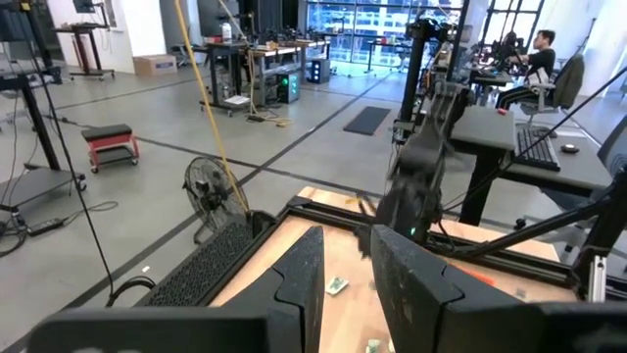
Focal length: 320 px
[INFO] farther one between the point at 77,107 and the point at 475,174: The point at 77,107.
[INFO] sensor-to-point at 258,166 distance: 3.29 meters.
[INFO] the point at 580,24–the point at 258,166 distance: 4.73 meters.
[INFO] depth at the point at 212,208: 2.02 meters.
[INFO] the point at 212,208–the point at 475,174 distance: 1.52 meters.
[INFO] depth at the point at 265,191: 2.84 meters.
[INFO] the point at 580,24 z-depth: 4.26 meters.
